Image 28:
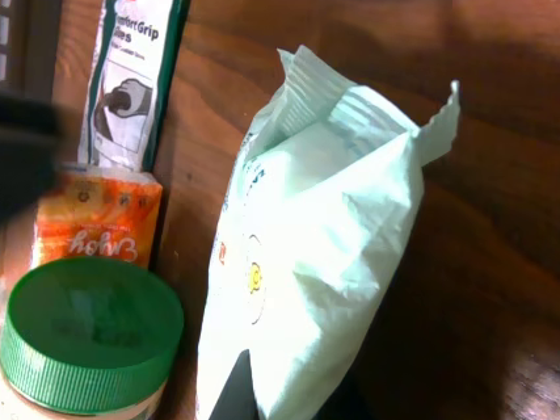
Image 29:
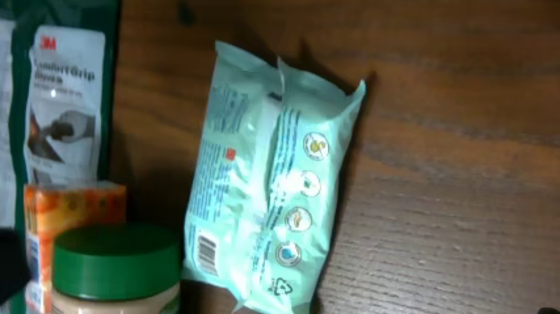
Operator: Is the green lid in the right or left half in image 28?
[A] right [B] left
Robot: B
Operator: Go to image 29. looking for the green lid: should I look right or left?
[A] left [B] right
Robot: A
